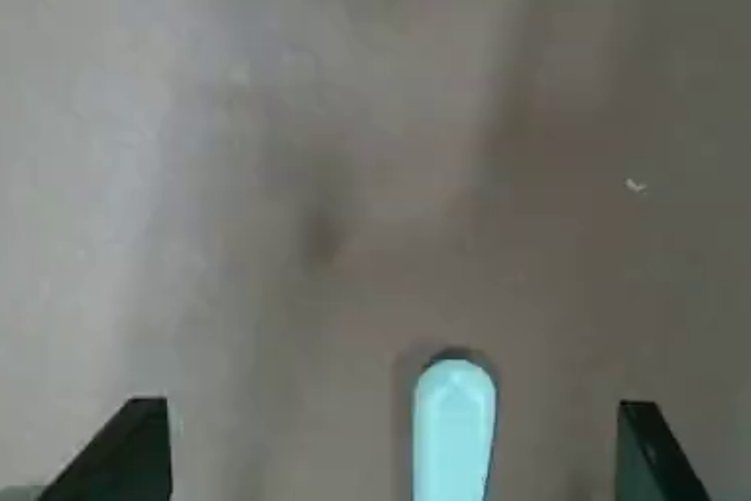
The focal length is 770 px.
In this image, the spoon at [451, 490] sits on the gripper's right.
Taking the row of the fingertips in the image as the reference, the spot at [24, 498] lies below it.
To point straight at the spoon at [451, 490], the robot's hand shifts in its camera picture down.
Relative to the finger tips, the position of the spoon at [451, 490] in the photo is lower.
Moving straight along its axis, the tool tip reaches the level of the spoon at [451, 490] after 47 mm.
